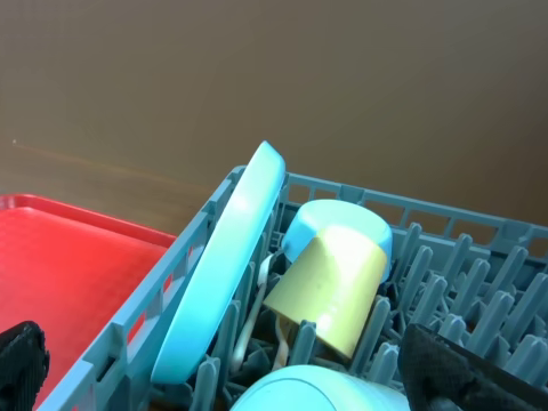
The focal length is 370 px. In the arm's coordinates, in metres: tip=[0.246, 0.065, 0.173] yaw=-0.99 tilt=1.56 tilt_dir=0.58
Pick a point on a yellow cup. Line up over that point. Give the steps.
Yellow cup: at (324, 290)
Spot straight below the gripper: below the picture
Error right in the picture ≈ 0.084 m
Error up in the picture ≈ 0.140 m
Picture right, in the arm's axes = (cos(yaw), sin(yaw)) = (cos(-0.99), sin(-0.99)) = (0.549, -0.836)
Picture up, in the arm's axes = (-sin(yaw), cos(yaw)) = (0.836, 0.549)
Move = error right × picture right + error up × picture up = 0.084 × (0.549, -0.836) + 0.140 × (0.836, 0.549) = (0.163, 0.007) m
New position = tip + move = (0.246, 0.065) + (0.163, 0.007) = (0.409, 0.072) m
Distance to move = √(0.163² + 0.007²) = 0.163 m
Already lined up (within 0.02 m)? 0.163 ≥ 0.02, so no
